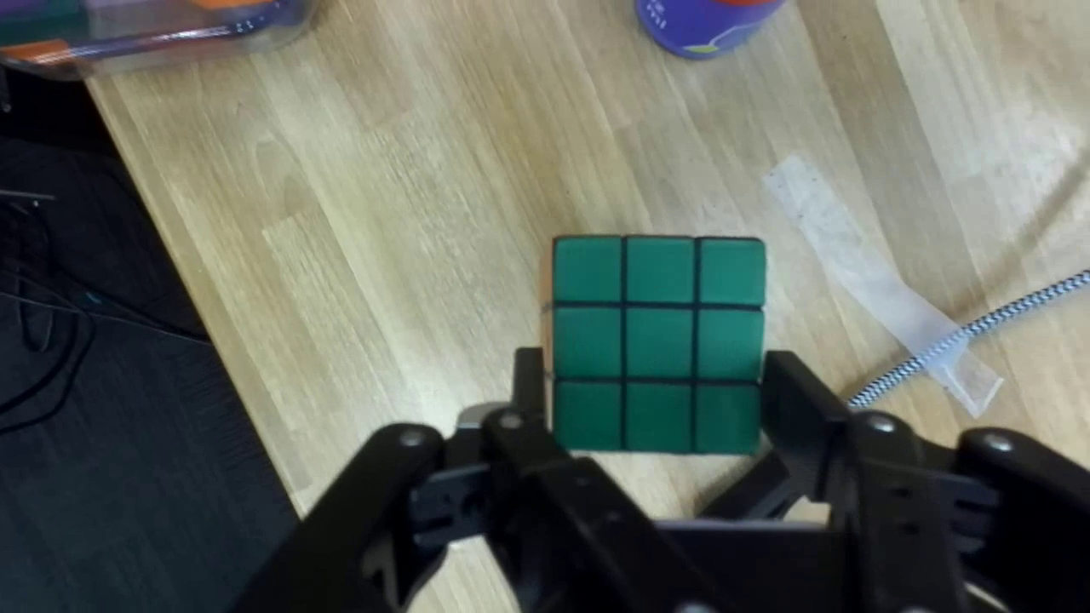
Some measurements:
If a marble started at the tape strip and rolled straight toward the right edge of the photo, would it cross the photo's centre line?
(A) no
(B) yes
(A)
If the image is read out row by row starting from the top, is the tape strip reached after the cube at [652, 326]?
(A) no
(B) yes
(A)
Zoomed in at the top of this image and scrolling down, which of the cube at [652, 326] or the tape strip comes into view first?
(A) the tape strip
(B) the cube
(A)
